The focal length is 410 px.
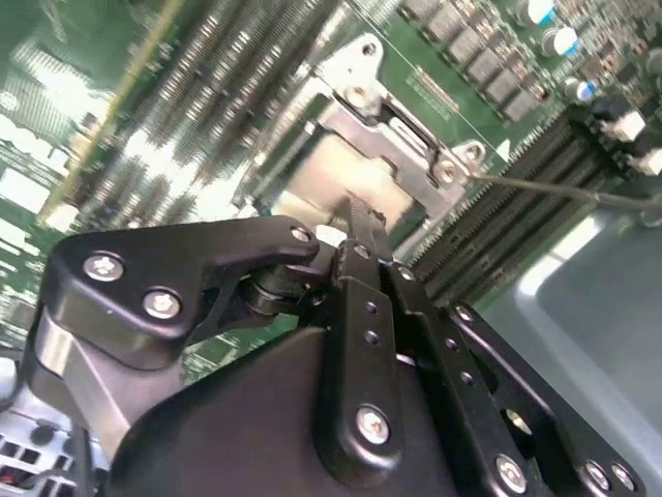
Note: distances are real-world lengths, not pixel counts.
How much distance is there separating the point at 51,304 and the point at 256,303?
0.161 feet

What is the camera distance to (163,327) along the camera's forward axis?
6.5 centimetres

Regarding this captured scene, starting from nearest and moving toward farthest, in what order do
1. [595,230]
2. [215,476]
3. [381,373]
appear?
[215,476] → [381,373] → [595,230]

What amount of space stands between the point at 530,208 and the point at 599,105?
0.152ft

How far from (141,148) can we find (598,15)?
0.553 ft

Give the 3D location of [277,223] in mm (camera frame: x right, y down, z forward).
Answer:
(-14, -6, 113)

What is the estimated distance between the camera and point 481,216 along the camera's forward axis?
6.86 inches

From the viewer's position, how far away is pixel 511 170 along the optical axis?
166 millimetres

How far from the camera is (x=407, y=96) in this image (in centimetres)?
14.8

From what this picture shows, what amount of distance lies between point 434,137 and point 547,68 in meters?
0.05

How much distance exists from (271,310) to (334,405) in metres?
0.05

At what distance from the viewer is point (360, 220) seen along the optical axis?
14.6 cm

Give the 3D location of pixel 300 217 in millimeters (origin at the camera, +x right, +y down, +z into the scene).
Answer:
(-11, -11, 158)

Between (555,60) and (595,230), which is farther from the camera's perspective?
(595,230)

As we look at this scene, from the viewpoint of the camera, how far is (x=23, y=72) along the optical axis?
132mm

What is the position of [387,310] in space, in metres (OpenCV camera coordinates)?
(0.013, 0.015, 0.096)

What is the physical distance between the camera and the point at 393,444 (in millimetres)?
61

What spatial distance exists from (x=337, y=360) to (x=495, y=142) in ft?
0.41

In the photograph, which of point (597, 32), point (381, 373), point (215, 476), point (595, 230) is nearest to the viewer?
point (215, 476)

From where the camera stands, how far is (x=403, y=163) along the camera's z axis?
15.3 centimetres

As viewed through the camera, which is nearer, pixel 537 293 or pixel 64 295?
pixel 64 295

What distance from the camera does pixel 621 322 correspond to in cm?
15.0

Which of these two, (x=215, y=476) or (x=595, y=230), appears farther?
(x=595, y=230)
